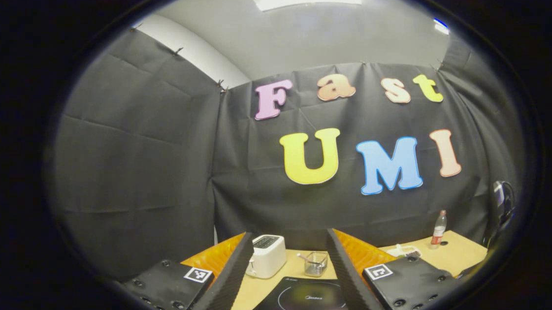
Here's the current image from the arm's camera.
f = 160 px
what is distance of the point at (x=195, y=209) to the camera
About 82.3 cm.
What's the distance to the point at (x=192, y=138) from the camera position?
About 96.2 cm.
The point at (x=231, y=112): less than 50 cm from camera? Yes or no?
No.
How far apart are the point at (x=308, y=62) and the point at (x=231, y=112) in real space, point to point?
About 220.2 cm.
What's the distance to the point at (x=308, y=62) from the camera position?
About 243.8 cm.
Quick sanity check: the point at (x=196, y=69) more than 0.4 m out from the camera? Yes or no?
Yes.
